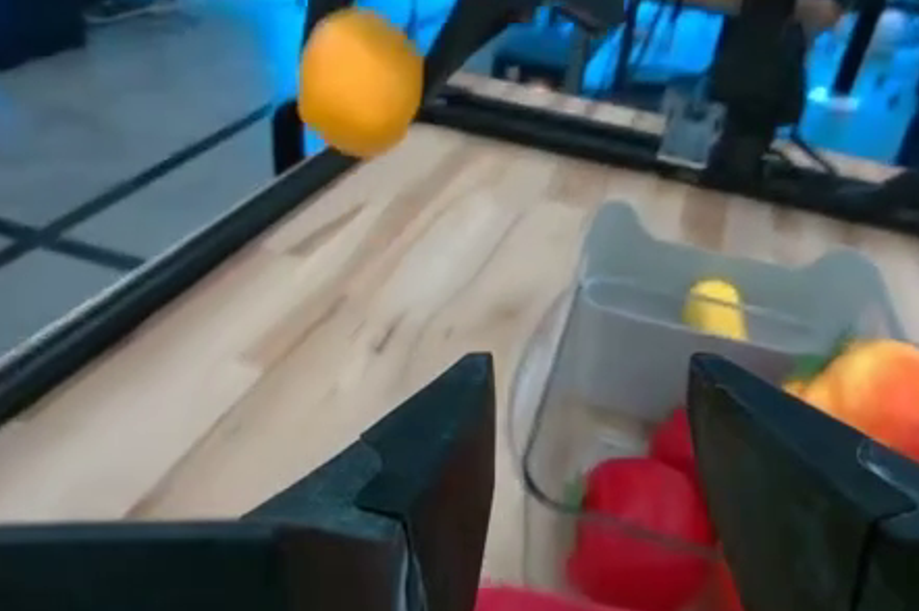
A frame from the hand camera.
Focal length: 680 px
Q: A crop window is centered on the orange oval fruit near (360, 67). To re-center it on the yellow elongated fruit near (705, 302), which way should it slide, left or right?
A: right
Q: Dragging both straight at the camera, does the yellow elongated fruit near (705, 302) reach it after the orange oval fruit near (360, 67)?
A: yes
Q: Cropping in from just one edge, from which edge, bottom or top, would the yellow elongated fruit near (705, 302) survive longer than the orange oval fruit near (360, 67)?
A: top
Q: If the orange oval fruit near (360, 67) is tapped gently on its right side as the camera sees it, so it shifts a bit, are the yellow elongated fruit near (705, 302) and the orange oval fruit near (360, 67) closer together or further apart afterwards?
A: further apart
